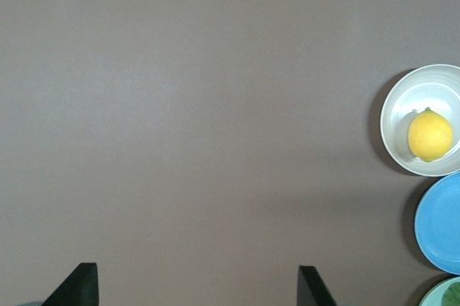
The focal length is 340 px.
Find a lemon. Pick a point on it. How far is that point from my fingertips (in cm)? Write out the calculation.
Where the fingertips would meet: at (198, 282), depth ~ 16.4 cm
Lemon: at (430, 135), depth ~ 55.9 cm
Forward = object depth - fingertip depth = 55.9 - 16.4 = 39.5 cm
Right of the fingertips ~ 36.1 cm
Down from the fingertips ~ -9.3 cm
Total distance = sqrt(forward**2 + right**2 + down**2) = sqrt(39.5**2 + 36.1**2 + (-9.3)**2) = 54.3 cm
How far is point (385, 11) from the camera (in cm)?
60.0
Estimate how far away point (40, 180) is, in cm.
63.8
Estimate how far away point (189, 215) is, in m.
0.639
